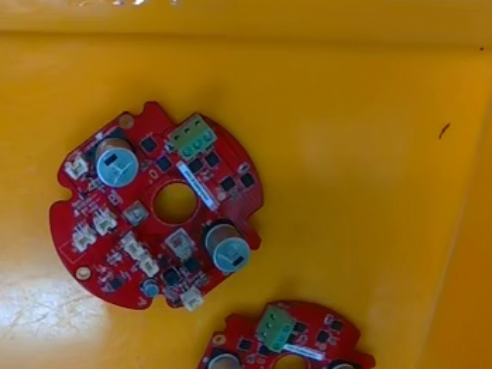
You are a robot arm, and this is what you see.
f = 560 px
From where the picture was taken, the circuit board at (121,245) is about 23.7 centimeters away.
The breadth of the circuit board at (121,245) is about 9.0 centimeters.
